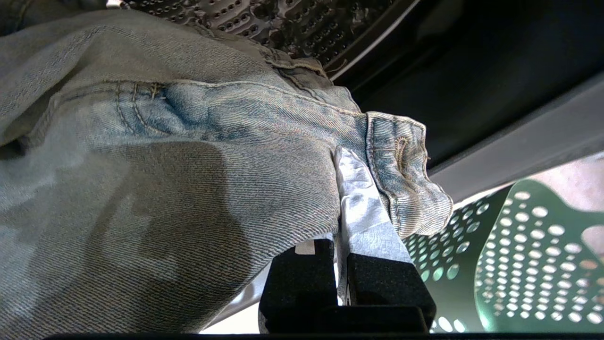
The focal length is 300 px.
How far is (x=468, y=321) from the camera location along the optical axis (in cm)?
39.5

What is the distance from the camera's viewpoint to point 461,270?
0.403 metres

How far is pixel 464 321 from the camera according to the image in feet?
1.311

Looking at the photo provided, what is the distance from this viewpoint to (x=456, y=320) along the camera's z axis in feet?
1.345

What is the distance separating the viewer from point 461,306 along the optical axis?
396 millimetres

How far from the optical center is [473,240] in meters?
0.418
